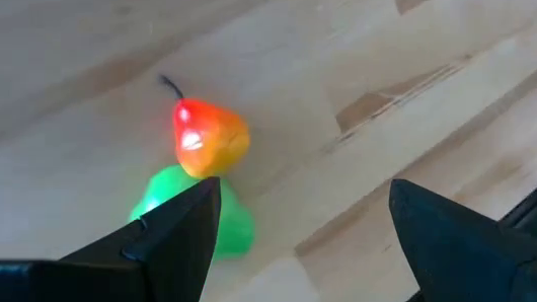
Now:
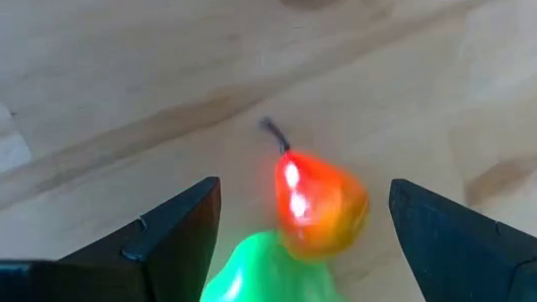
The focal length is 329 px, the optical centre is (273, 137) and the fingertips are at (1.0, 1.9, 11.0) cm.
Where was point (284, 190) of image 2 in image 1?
[178, 127]
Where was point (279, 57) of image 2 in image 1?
[166, 24]
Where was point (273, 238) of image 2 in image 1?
[179, 169]
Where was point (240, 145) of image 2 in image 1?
[143, 98]
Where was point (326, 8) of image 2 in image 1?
out of view
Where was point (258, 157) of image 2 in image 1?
[160, 106]
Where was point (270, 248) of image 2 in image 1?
[179, 178]
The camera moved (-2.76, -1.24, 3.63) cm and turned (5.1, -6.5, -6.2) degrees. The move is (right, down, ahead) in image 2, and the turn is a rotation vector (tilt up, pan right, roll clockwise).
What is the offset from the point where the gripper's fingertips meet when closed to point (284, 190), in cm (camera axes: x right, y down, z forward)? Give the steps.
Match in image 1: (178, 127)
Lens distortion: small
With the camera's turn undone = (178, 127) rotated by (-5.1, 6.5, 6.2) degrees = (217, 148)
Parallax in x = 217 - 284 = -67 px
Pixels from centre = 217 - 273 = -56 px
Depth = (focal length * move right - pixels from centre * move ahead) / parallax = (329 * (-2.76) - (-56) * 3.63) / (-67) = (-908.04 - (-203.28)) / (-67) = -704.76 / (-67) = 10.5 cm
Right of the camera = (x - centre x) * depth / focal length = (284 - 273) * 10.5 / 329 = 0.4 cm
Down from the camera = (y - centre y) * depth / focal length = (190 - 137) * 10.5 / 329 = 1.7 cm
From the fingertips = (right, down, depth) - fingertips = (0.4, 1.7, 10.5) - (1.0, 1.9, 11.0) = (-0.6, -0.2, -0.5) cm
Between the fingers? yes
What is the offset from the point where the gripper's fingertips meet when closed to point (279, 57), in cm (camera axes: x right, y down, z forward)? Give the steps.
Match in image 1: (166, 24)
Lens distortion: small
With the camera's turn undone = (166, 24) rotated by (-5.1, 6.5, 6.2) degrees = (219, 50)
Parallax in x = 219 - 279 = -60 px
Pixels from centre = 219 - 273 = -54 px
Depth = (focal length * move right - pixels from centre * move ahead) / parallax = (329 * (-2.76) - (-54) * 3.63) / (-60) = (-908.04 - (-196.02)) / (-60) = -712.02 / (-60) = 11.9 cm
Right of the camera = (x - centre x) * depth / focal length = (279 - 273) * 11.9 / 329 = 0.2 cm
Down from the camera = (y - centre y) * depth / focal length = (57 - 137) * 11.9 / 329 = -2.9 cm
From the fingertips = (right, down, depth) - fingertips = (0.2, -2.9, 11.9) - (1.0, 1.9, 11.0) = (-0.8, -4.8, 0.9) cm
Between the fingers? no
